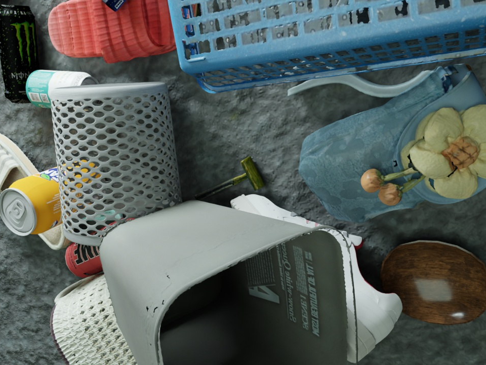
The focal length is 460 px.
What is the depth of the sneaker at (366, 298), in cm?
55.6
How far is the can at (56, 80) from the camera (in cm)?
66.7
